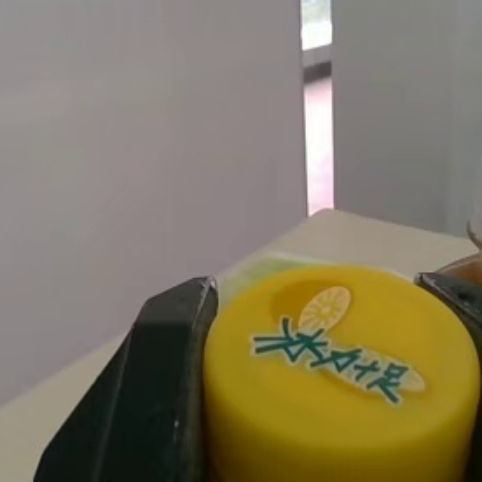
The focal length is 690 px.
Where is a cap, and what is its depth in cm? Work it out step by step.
Pixel: (339, 374)
Endpoints: (205, 405), (472, 429)
Span in pixels = √((472 - 205)² + (429 - 405)²) = 268 px
True span ≈ 2.7 cm
Distance from the camera = focal length · true span / span in pixels = 690 · 2.7 / 268 = 7.0 cm
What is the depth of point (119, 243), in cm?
73.0
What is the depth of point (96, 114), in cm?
67.2
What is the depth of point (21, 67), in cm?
59.8
